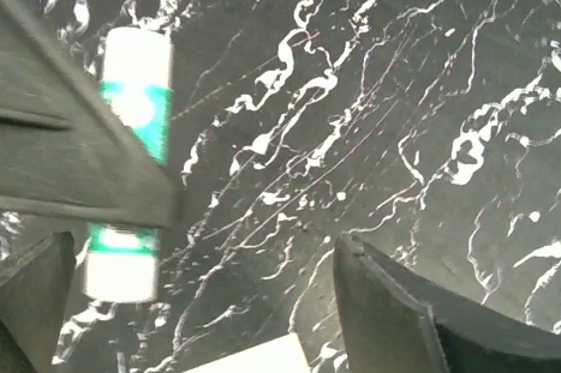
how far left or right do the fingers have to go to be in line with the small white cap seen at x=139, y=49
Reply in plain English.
Relative to the jaws, the side-to-side position of the small white cap seen at x=139, y=49 is 1.6cm left.
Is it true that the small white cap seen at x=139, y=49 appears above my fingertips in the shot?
Yes.
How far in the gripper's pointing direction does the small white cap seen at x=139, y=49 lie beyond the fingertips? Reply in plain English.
The approach-axis offset between the TCP and the small white cap seen at x=139, y=49 is 3.8cm.
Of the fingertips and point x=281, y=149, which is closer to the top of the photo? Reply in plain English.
Point x=281, y=149 is closer to the top edge than the fingertips.
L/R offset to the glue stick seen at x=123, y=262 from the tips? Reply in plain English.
The lateral shift required before the jaws line up with the glue stick seen at x=123, y=262 is 2.0cm left.
